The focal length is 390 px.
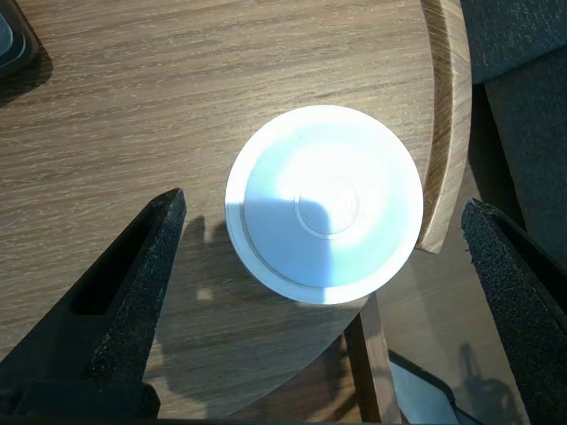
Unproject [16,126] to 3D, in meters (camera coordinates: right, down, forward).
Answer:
(-0.150, -0.048, 0.217)

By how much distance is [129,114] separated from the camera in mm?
215

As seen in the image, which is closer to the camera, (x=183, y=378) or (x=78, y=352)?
(x=78, y=352)

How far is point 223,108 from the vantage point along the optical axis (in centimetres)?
21.2

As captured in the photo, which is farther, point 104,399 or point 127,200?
point 127,200

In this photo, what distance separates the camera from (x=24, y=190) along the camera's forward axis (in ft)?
0.705

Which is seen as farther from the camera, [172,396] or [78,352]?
[172,396]

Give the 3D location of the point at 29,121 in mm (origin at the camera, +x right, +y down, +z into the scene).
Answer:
(-142, -51, 217)

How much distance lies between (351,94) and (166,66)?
0.344 ft

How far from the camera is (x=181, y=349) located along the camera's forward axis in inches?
7.82

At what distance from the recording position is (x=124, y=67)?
218 millimetres

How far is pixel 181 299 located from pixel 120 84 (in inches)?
4.89

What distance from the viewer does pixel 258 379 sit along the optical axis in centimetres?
19.6

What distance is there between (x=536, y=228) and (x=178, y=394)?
0.672 meters

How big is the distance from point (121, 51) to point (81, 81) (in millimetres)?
28

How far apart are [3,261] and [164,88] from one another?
0.130m

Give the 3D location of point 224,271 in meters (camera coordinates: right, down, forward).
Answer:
(-0.031, 0.031, 0.201)

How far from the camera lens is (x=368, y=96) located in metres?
0.213

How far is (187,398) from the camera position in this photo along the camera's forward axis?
0.197 m

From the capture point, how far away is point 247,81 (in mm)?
214

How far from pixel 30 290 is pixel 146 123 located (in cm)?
11.2
